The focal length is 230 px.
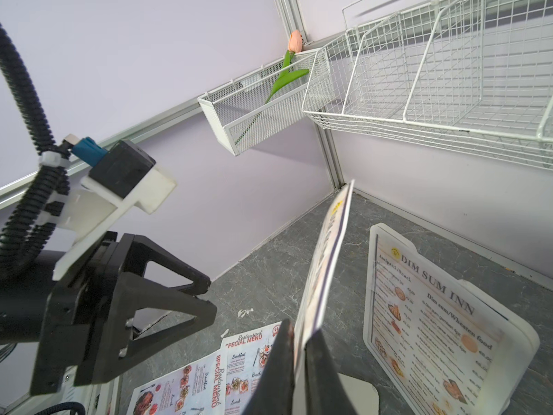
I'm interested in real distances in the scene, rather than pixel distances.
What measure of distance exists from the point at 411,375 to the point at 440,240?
28.1 centimetres

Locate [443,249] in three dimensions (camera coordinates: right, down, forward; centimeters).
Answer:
(33.9, 7.8, 44.2)

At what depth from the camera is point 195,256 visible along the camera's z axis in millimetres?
661

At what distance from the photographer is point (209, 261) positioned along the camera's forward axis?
68.3cm

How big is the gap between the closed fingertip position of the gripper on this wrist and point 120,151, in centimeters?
15.0

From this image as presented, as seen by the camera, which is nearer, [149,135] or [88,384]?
[88,384]

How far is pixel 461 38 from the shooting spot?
0.29m

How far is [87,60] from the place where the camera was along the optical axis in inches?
17.80

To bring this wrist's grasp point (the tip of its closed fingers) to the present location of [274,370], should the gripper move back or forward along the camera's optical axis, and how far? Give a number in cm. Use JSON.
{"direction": "back", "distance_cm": 2.5}

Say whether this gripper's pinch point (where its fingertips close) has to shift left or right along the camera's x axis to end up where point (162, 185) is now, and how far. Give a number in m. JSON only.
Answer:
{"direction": "left", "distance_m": 0.090}

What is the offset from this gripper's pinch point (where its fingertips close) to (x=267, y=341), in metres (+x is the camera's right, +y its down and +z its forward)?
(-0.024, 0.192, 0.360)

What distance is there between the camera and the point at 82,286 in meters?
0.16

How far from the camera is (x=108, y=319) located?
0.538 ft

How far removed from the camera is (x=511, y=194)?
332mm

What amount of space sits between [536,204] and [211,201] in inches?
25.22

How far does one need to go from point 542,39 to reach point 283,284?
542 mm

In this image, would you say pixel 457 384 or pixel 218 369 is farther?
pixel 218 369

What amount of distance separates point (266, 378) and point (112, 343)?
0.14m

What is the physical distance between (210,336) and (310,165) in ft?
1.63

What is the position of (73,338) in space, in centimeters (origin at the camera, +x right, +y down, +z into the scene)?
(-11.9, 7.2, 15.1)

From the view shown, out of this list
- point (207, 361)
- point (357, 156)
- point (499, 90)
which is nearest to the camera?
point (499, 90)

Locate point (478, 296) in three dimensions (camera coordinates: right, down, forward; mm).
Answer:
(164, 67, 175)

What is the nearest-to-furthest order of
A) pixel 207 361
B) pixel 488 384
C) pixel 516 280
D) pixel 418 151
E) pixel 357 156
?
pixel 488 384, pixel 516 280, pixel 418 151, pixel 207 361, pixel 357 156

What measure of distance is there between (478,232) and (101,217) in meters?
0.55

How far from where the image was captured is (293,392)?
0.252 ft

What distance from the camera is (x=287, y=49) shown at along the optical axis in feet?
1.89

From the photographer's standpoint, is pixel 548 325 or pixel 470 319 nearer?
pixel 470 319
